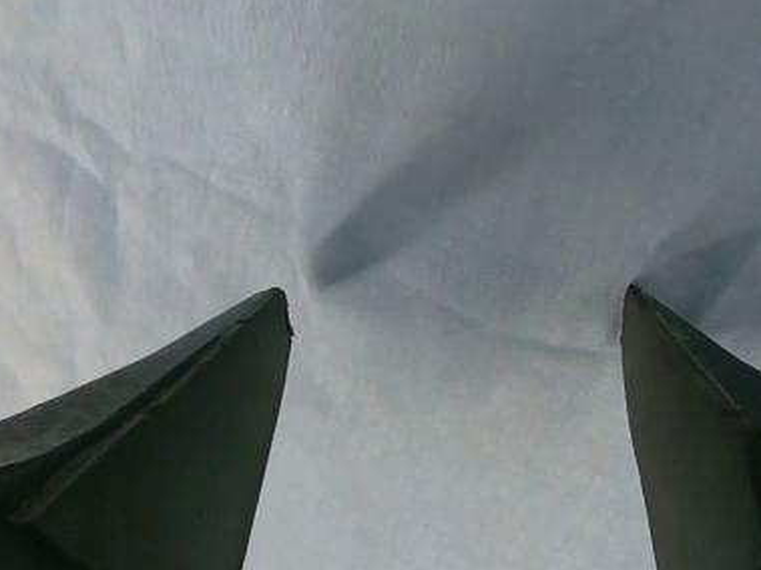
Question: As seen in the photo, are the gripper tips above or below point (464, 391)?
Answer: In the photo, the gripper tips are above point (464, 391).

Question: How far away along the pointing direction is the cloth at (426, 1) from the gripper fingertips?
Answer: The cloth at (426, 1): 2.8cm.

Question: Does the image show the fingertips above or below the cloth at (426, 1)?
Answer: The fingertips appear below the cloth at (426, 1) in the image.

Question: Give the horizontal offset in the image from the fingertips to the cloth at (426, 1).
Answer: Something like 0.4cm left.

